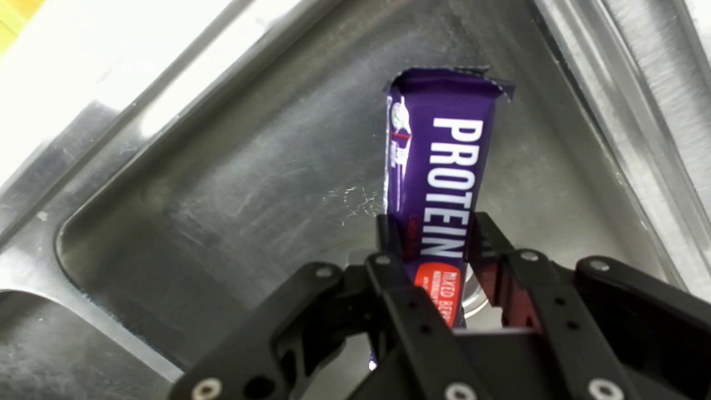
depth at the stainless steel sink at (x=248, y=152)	38cm.
